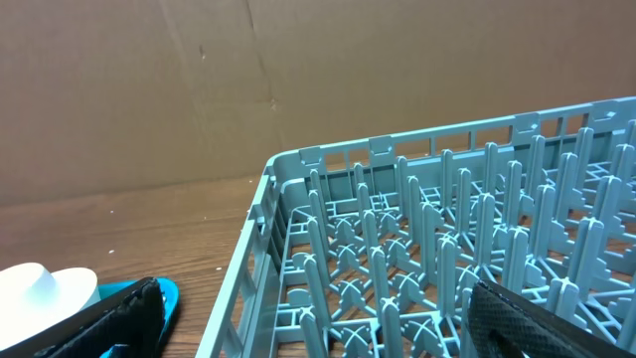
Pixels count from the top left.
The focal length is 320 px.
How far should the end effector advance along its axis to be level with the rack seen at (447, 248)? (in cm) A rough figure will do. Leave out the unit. 12
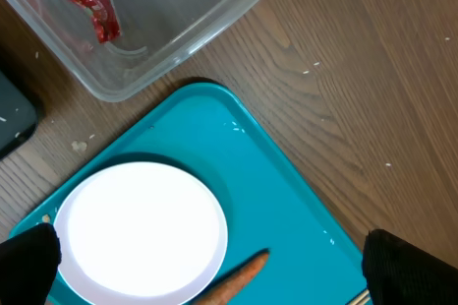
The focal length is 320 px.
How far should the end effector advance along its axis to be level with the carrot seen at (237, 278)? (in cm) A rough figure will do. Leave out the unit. 19
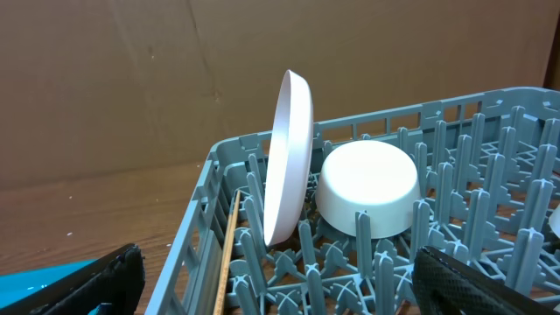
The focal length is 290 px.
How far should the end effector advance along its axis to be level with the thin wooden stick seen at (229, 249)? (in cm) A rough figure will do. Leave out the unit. 18
